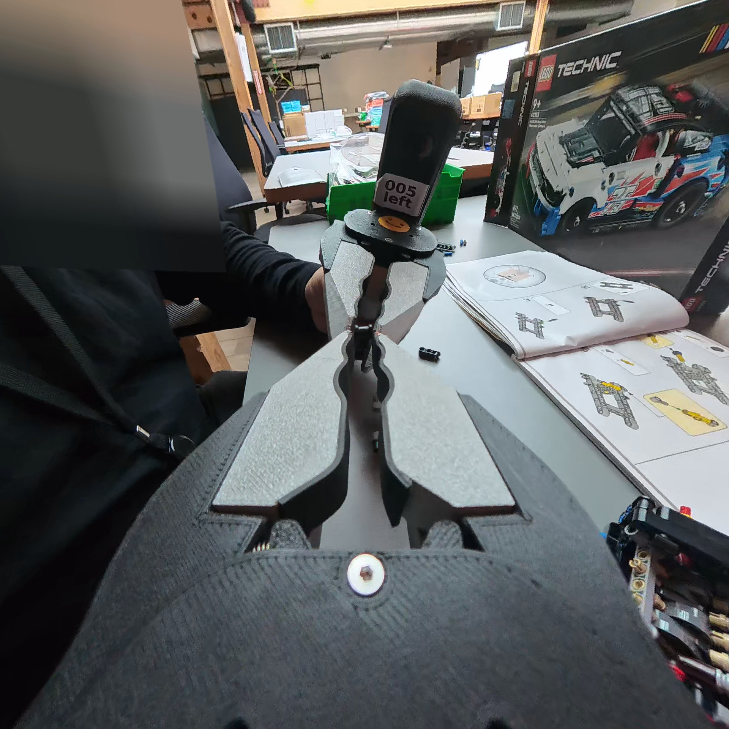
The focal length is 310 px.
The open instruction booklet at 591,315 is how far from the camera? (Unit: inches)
Approximately 13.3 inches

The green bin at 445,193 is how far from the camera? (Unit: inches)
Approximately 25.8 inches

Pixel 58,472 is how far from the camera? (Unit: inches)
Approximately 7.8 inches

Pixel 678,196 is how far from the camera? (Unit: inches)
Approximately 12.4 inches

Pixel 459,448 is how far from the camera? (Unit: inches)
Approximately 3.0 inches

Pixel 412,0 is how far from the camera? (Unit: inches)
Approximately 196.1 inches

